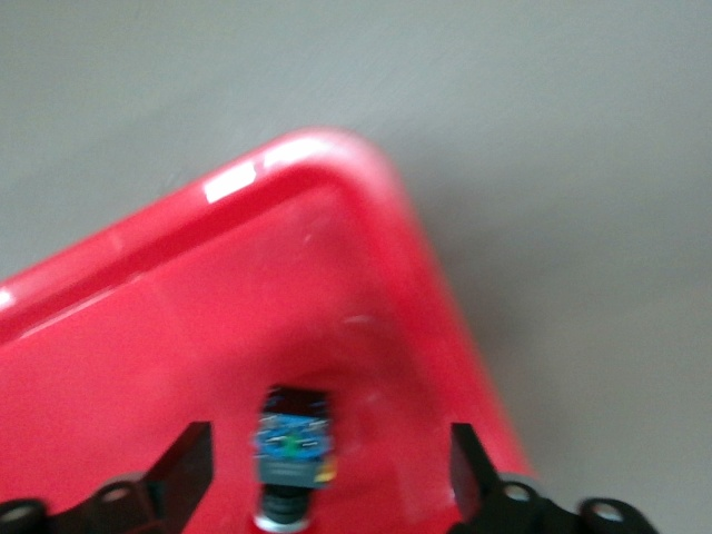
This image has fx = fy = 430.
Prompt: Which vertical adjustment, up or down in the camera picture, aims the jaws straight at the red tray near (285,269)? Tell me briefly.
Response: Up, in the image.

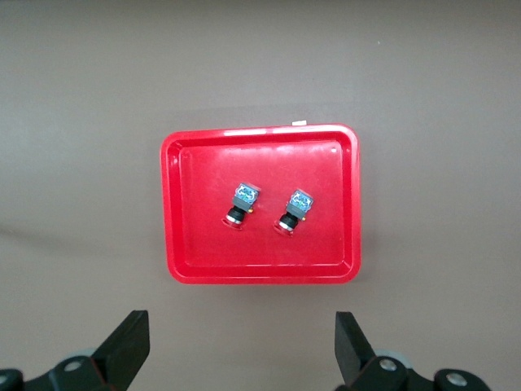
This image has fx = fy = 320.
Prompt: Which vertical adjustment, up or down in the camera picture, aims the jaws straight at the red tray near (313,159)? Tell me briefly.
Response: Up, in the image.

